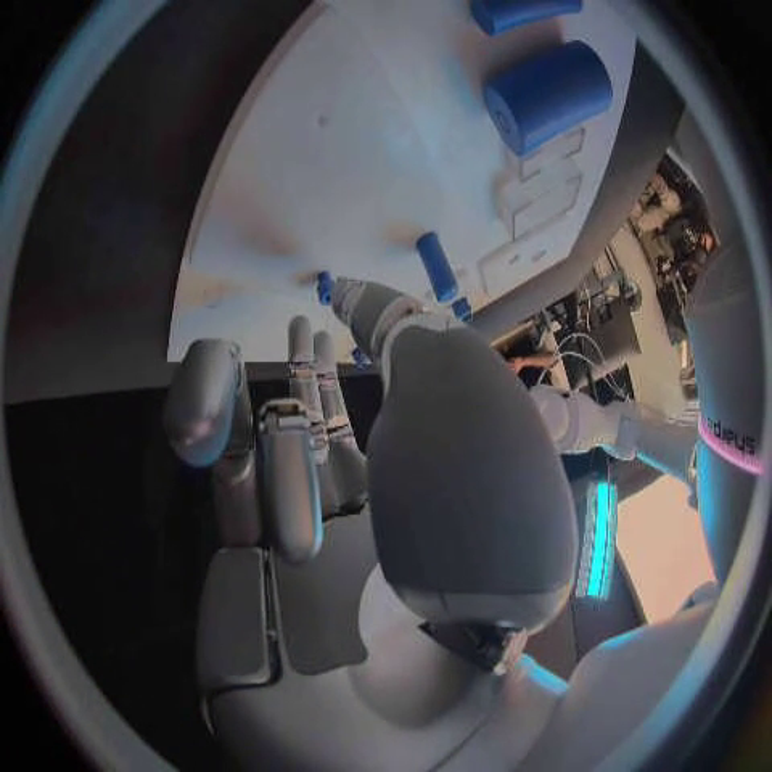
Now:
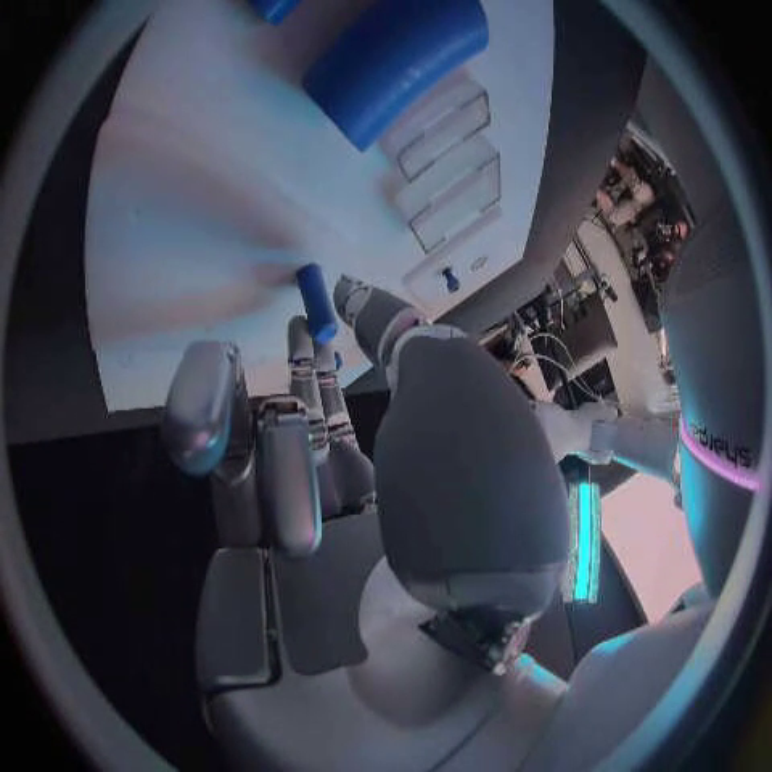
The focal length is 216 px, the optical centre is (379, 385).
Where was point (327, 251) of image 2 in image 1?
[443, 224]
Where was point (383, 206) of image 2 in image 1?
[490, 195]
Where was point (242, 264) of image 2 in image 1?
[370, 217]
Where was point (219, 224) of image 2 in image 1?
[369, 171]
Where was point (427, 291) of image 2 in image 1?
[493, 277]
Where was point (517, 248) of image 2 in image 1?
[567, 246]
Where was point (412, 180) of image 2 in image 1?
[523, 181]
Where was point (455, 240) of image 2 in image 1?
[528, 234]
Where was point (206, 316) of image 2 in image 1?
[317, 263]
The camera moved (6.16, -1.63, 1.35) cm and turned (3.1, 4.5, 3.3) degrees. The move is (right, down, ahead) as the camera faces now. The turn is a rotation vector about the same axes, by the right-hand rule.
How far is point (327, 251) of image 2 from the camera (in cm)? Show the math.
Match in image 1: (443, 224)
Lens distortion: too large to triangulate
Depth by eye ≈ 13.2 cm
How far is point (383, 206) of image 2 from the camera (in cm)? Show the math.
Match in image 1: (490, 195)
Lens distortion: too large to triangulate
Depth by eye ≈ 12.0 cm
